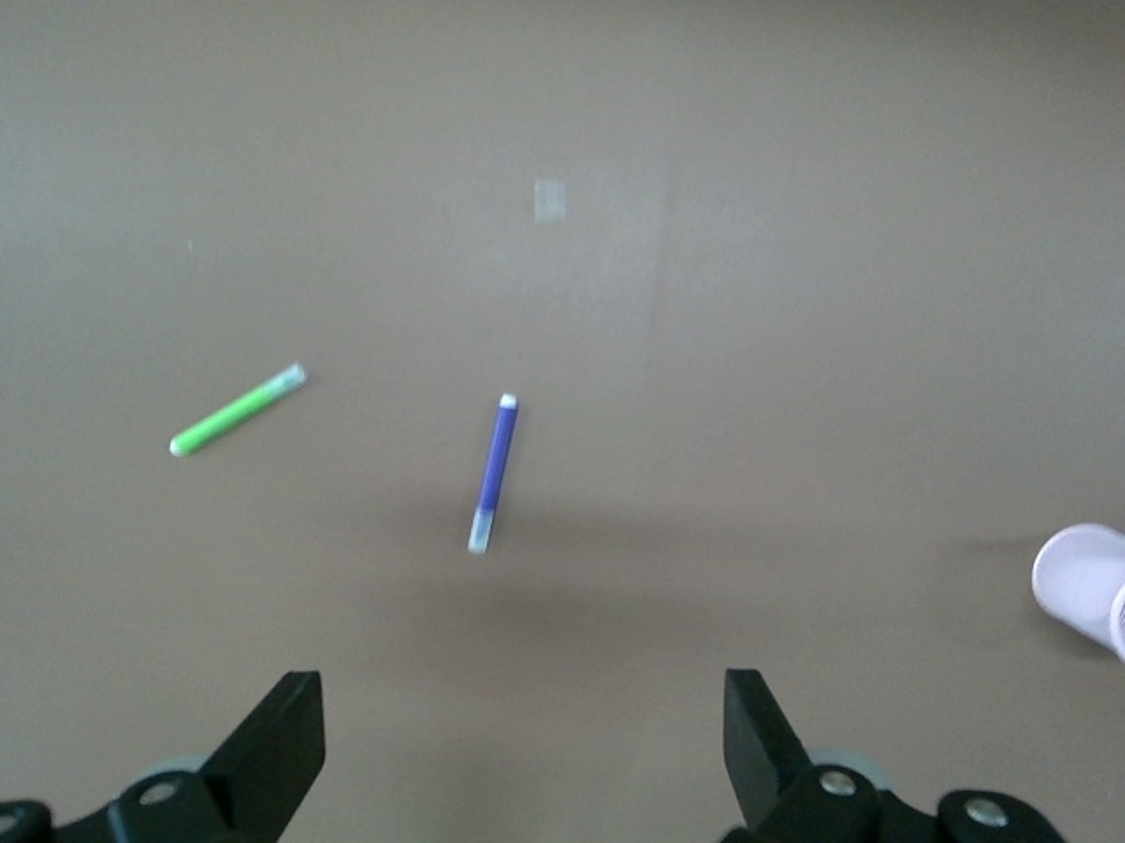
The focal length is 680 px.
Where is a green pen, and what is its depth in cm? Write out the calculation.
Position in the image: (290, 378)
Edge pixels: (171, 452), (305, 370)
Size in the image = √((305 − 171)² + (452 − 370)²) = 157 px
Actual size ≈ 13.6 cm
Depth = focal length × actual size / size in the image = 680 × 13.6 / 157 = 58.9 cm
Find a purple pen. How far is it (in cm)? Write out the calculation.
Position in the image: (505, 413)
Edge pixels: (476, 551), (511, 393)
Size in the image = √((511 − 476)² + (551 − 393)²) = 162 px
Actual size ≈ 13.7 cm
Depth = focal length × actual size / size in the image = 680 × 13.7 / 162 = 57.5 cm
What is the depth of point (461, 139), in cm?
54.5
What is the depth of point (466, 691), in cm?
59.5
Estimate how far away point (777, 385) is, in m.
0.554
